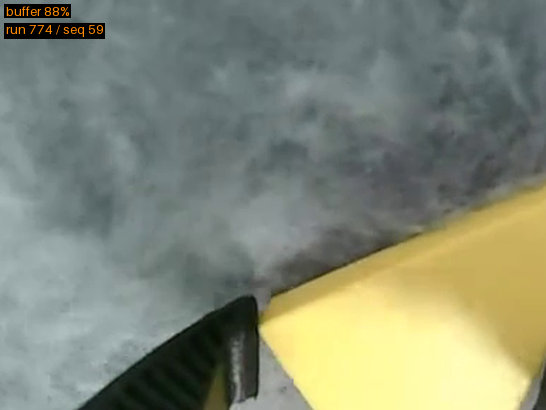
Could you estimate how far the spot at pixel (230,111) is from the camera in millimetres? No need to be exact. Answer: 107mm
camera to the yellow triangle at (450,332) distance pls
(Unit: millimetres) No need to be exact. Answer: 108mm
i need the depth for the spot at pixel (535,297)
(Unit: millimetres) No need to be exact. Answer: 105mm
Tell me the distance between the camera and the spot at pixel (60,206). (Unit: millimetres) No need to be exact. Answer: 118mm
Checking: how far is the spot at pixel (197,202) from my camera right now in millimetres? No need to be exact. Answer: 115mm
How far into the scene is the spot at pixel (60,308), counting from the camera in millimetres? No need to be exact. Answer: 127mm
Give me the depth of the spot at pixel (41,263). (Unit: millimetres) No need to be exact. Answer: 123mm
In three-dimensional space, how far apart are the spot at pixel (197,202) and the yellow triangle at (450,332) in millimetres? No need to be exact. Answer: 50mm
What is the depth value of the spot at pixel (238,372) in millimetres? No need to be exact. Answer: 110mm
